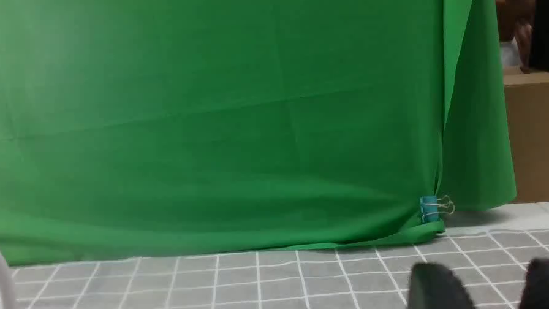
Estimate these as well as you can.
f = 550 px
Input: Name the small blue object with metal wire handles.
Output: A binder clip
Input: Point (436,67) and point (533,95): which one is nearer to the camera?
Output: Out of point (436,67) and point (533,95), closest to the camera is point (436,67).
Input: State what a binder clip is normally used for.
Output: It is normally used to hold sheets of paper together.
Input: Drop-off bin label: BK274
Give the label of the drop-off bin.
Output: BK274
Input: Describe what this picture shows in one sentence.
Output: A green cloth hangs as a backdrop above a grey surface marked with a white grid, with a blue clip on the cloth's edge and a brown box-like object behind it on the right.
